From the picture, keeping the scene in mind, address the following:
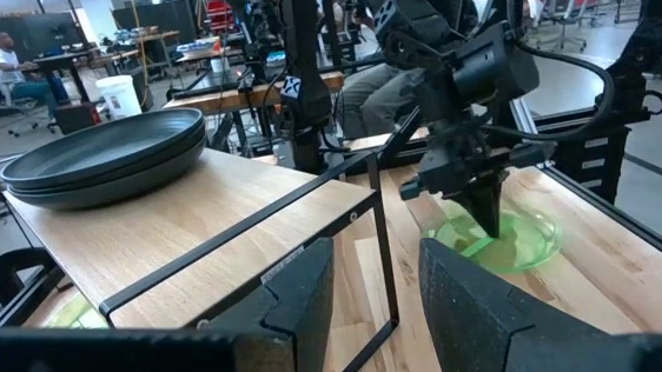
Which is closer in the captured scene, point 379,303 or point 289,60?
point 379,303

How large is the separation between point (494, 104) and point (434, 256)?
0.36 metres

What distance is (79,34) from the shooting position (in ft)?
15.32

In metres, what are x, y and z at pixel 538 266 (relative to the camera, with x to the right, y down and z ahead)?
(0.228, 0.089, 0.407)

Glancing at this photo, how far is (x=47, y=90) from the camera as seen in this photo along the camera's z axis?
15.624 ft

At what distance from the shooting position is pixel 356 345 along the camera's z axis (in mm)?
358

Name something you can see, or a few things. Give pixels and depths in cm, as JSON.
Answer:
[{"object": "shelf", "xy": [191, 228], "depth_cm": 30.4}, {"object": "dark post", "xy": [293, 88], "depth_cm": 61.5}]

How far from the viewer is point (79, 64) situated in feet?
15.38

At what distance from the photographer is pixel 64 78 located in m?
4.72

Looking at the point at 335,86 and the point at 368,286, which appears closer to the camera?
the point at 368,286

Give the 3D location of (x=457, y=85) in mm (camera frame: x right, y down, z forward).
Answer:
(136, -108, 403)

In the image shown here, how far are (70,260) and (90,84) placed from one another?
17.814ft

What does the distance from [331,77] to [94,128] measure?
125.9 centimetres

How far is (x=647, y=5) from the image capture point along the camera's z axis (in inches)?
24.31

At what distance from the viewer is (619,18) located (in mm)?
5064

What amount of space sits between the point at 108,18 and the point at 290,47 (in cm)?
527.5

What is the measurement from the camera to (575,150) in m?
0.70

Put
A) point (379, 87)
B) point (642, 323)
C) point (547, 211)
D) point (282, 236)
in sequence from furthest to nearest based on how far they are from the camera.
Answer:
point (379, 87) → point (547, 211) → point (642, 323) → point (282, 236)
